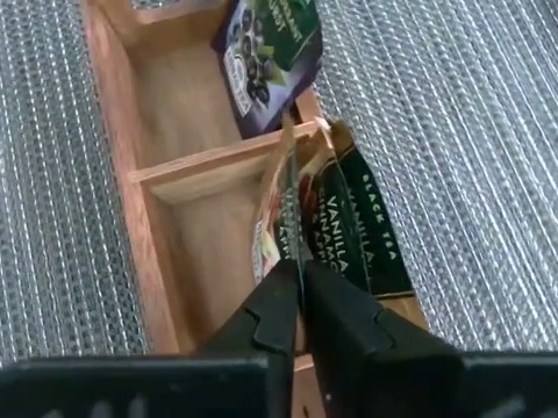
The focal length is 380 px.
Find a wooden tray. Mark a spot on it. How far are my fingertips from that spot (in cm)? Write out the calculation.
Where the fingertips would meet: pixel (303, 274), depth: about 10.9 cm
Wooden tray: pixel (187, 167), depth: about 13.7 cm
Ahead = object depth - fingertip depth = 13.7 - 10.9 = 2.8 cm
Right of the fingertips: about -3.9 cm
Down from the fingertips: about -3.4 cm
Straight-line distance = sqrt(ahead^2 + right^2 + down^2) = sqrt(2.8^2 + (-3.9)^2 + (-3.4)^2) = 5.9 cm
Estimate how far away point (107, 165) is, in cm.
18.7
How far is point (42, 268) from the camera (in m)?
0.177
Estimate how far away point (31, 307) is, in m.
0.173
